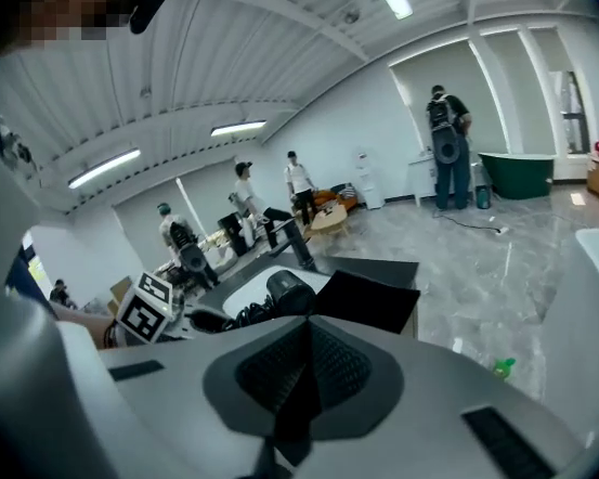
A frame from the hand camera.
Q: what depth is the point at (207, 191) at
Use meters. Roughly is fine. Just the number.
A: 4.1
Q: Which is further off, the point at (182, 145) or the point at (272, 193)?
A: point at (272, 193)
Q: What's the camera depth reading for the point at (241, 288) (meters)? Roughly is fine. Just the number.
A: 0.7
